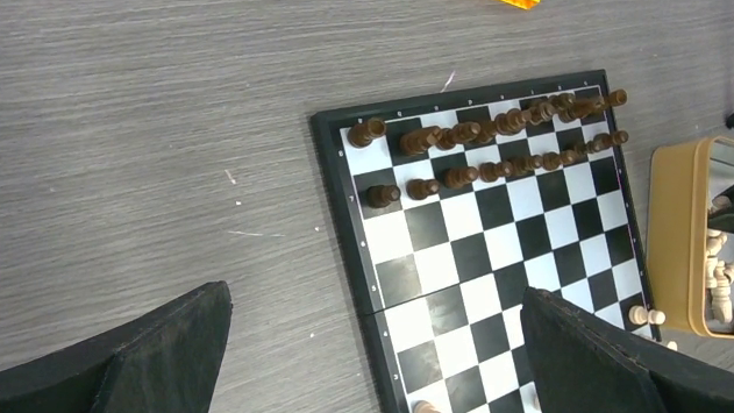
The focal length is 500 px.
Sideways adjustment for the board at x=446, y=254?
5.1 centimeters right
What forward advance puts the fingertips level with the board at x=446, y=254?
14.7 centimeters
